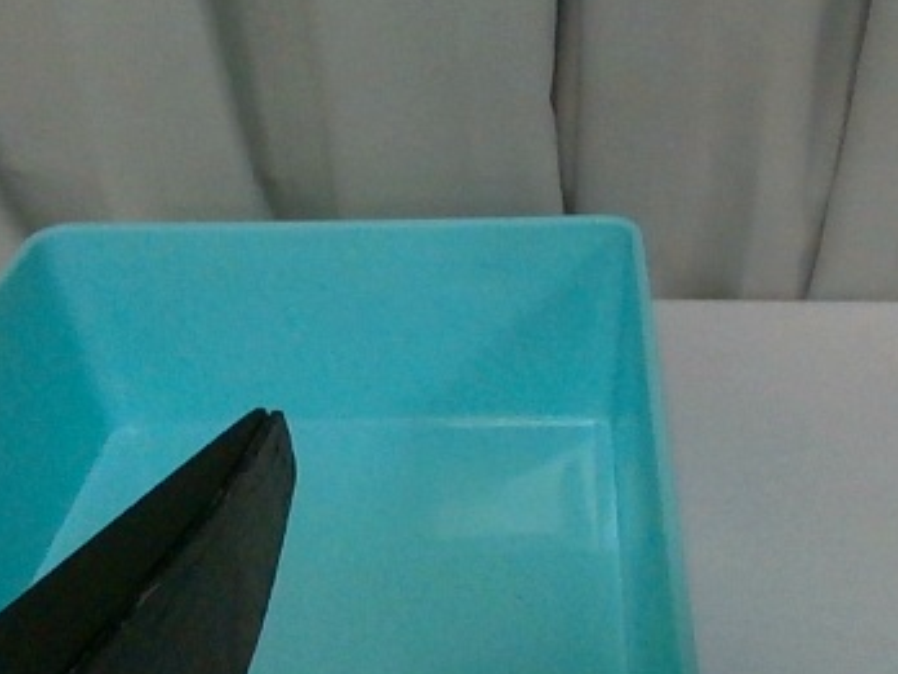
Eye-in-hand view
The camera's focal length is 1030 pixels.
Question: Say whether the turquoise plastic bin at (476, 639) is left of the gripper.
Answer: Yep

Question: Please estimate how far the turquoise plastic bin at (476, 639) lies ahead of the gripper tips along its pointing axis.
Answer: Around 6.3 inches

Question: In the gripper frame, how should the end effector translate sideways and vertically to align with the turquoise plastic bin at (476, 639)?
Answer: 2.0 inches to the left; 9.7 inches down

